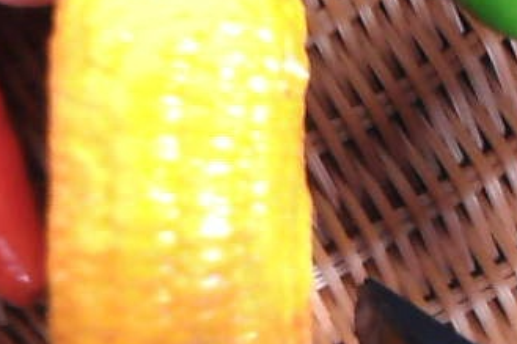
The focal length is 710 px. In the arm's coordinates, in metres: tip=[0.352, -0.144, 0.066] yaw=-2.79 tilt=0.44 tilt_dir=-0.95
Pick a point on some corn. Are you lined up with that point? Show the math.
Corn: at (181, 239)
Where the gripper would land: (176, 302)
Error right in the picture ≈ 0.004 m
Error up in the picture ≈ 0.013 m
Picture right, in the arm's axes = (cos(yaw), sin(yaw)) = (cos(-2.79), sin(-2.79)) = (-0.939, -0.344)
Picture up, in the arm's axes = (-sin(yaw), cos(yaw)) = (0.344, -0.939)
Move = error right · picture right + error up · picture up = 0.004 · (-0.939, -0.344) + 0.013 · (0.344, -0.939) = (0.001, -0.014) m
New position = tip + move = (0.352, -0.144) + (0.001, -0.014) = (0.353, -0.158) m
Length of the move = √(0.001² + (-0.014)²) = 0.014 m
Lined up (within 0.02 m)? 0.014 < 0.02, so yes
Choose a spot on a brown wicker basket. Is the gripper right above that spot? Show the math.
Brown wicker basket: at (484, 176)
Where the gripper would land: (176, 302)
Error right in the picture ≈ 0.061 m
Error up in the picture ≈ 0.022 m
Picture right, in the arm's axes = (cos(yaw), sin(yaw)) = (cos(-2.79), sin(-2.79)) = (-0.939, -0.344)
Picture up, in the arm's axes = (-sin(yaw), cos(yaw)) = (0.344, -0.939)
Move = error right · picture right + error up · picture up = 0.061 · (-0.939, -0.344) + 0.022 · (0.344, -0.939) = (-0.050, -0.042) m
New position = tip + move = (0.352, -0.144) + (-0.050, -0.042) = (0.302, -0.186) m
Length of the move = √((-0.050)² + (-0.042)²) = 0.065 m
Lined up (within 0.02 m)? 0.065 ≥ 0.02, so no
